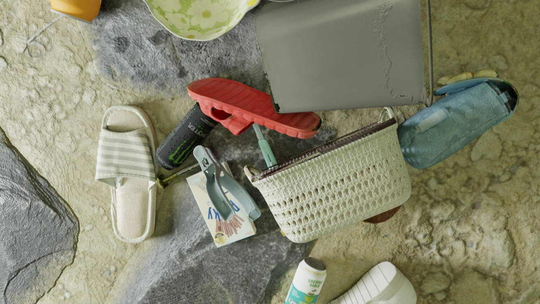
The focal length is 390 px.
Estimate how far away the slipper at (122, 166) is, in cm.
73.9
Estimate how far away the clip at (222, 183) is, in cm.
69.1
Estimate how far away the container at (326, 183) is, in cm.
62.3
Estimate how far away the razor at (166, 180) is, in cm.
73.6
